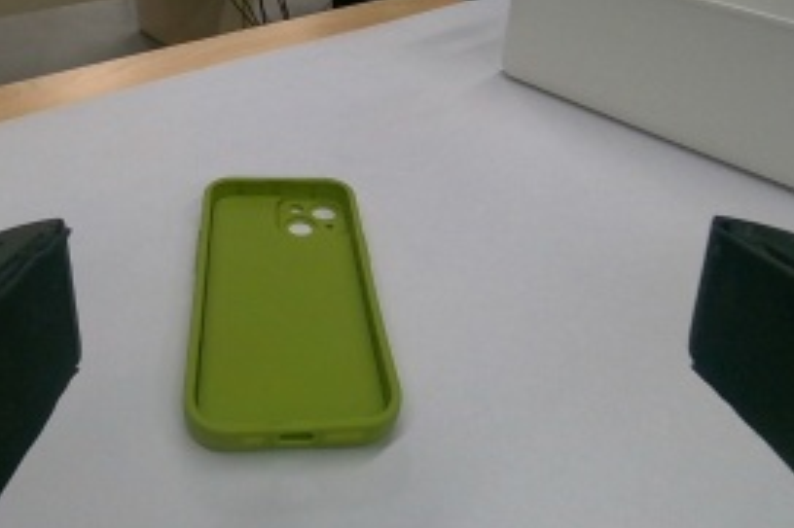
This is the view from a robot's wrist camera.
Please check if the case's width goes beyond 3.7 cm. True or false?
True
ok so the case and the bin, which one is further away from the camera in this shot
The bin
